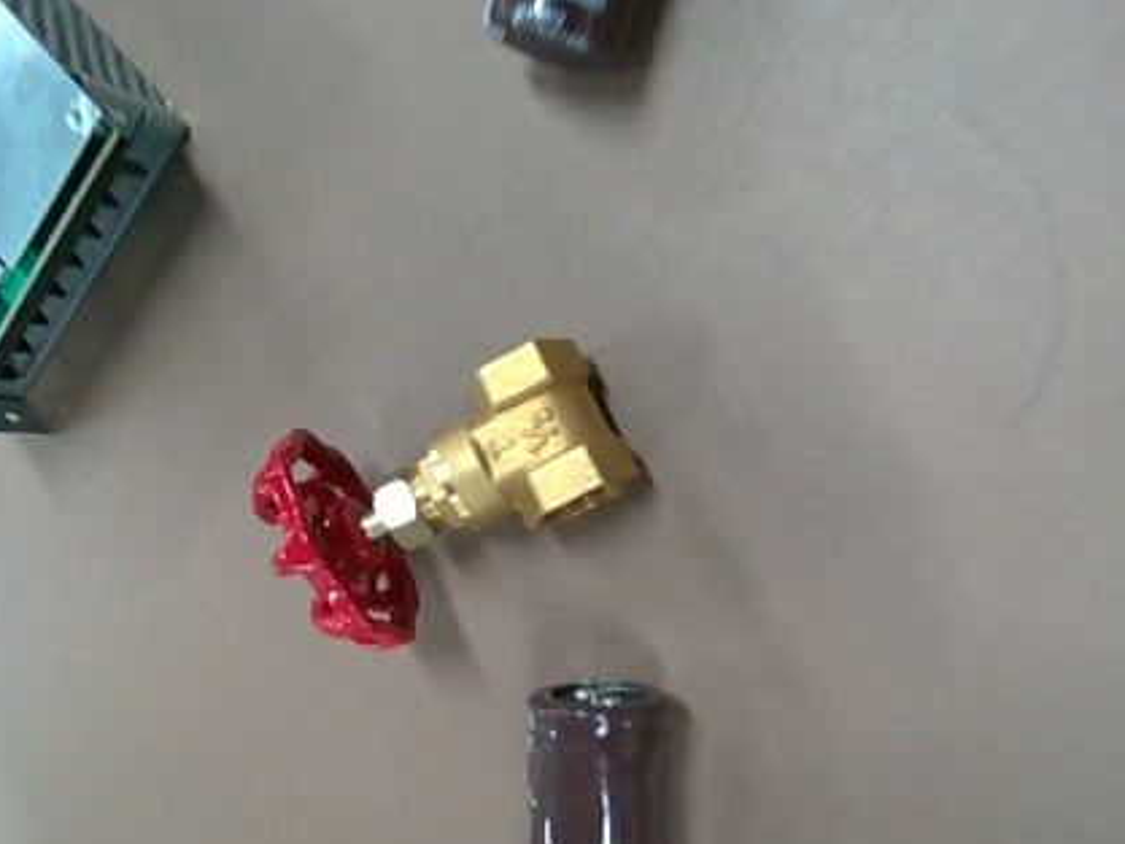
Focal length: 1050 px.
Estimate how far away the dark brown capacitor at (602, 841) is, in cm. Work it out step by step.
Real size ≈ 3.0 cm
Opposite edges: (530, 841), (670, 841)
Size in pixels = 670 − 530 = 140 px
Distance = focal length × real size ÷ size in pixels = 1050 × 3.0 ÷ 140 = 22.5 cm
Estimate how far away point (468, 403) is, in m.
0.245
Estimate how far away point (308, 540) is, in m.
0.210
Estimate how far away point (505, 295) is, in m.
0.240
